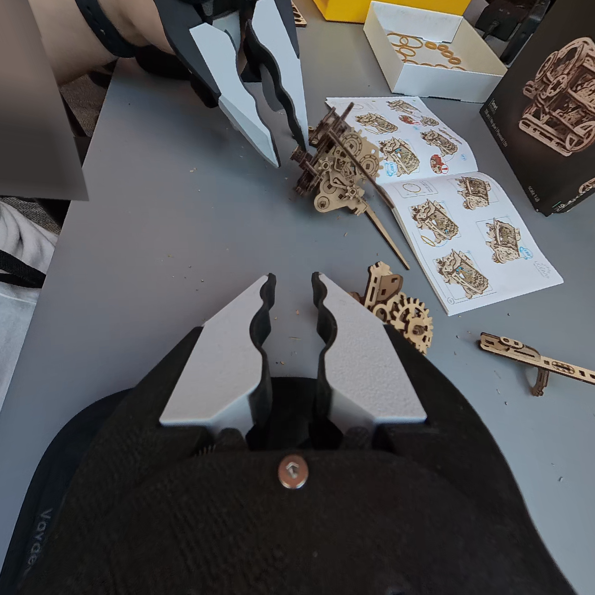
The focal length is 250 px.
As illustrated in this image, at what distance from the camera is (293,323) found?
18.7 cm

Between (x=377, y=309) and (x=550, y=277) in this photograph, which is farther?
(x=550, y=277)

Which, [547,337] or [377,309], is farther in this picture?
[547,337]

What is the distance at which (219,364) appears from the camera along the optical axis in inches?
3.09

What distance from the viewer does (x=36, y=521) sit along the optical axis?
111 millimetres

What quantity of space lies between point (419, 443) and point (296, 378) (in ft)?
0.344

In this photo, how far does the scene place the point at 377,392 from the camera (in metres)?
0.070

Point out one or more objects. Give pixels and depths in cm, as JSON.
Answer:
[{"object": "open instruction booklet", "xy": [467, 225], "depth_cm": 25.0}, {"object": "black kit box", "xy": [563, 112], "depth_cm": 25.5}, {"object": "assembly", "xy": [338, 167], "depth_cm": 19.9}, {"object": "yellow box", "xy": [354, 9], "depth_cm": 40.7}]

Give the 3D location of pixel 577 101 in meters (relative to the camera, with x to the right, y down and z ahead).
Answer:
(0.273, -0.191, 0.243)

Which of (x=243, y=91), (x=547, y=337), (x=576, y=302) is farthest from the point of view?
(x=576, y=302)

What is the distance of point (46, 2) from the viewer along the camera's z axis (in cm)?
21.4

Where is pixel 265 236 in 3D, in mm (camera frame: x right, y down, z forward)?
(-28, -53, 216)

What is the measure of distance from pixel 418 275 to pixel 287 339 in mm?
132

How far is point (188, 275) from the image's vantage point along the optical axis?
19.1 centimetres

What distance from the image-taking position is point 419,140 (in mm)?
284

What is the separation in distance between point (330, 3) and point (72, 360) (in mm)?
586

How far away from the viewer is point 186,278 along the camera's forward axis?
0.622 feet

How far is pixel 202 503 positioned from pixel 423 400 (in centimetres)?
5.7
